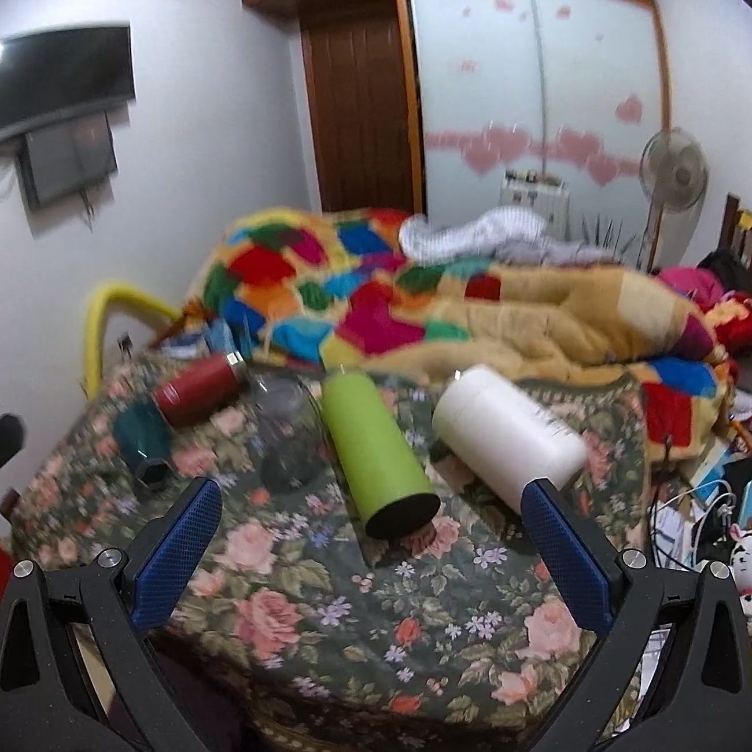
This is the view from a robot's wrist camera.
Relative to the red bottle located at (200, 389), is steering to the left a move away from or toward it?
toward
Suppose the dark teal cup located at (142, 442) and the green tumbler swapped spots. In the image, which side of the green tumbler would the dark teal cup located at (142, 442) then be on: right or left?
right
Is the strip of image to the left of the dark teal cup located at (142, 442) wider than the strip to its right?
no
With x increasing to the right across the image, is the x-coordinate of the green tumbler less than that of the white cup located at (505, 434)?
yes
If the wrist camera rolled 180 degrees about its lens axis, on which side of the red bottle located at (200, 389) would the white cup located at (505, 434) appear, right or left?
left
